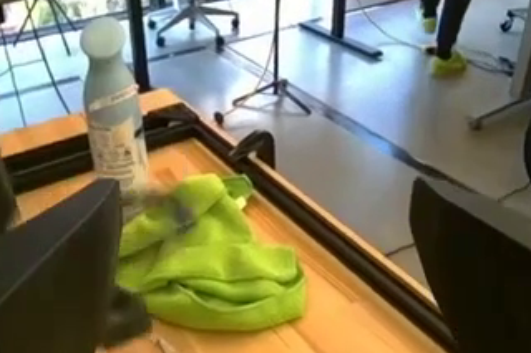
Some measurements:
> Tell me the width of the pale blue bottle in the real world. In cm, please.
roughly 5.6 centimeters
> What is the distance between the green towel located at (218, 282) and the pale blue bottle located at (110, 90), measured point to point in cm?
roughly 21.7 centimeters
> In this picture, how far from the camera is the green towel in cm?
roughly 51.1 centimeters
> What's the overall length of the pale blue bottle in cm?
roughly 18.8 centimeters
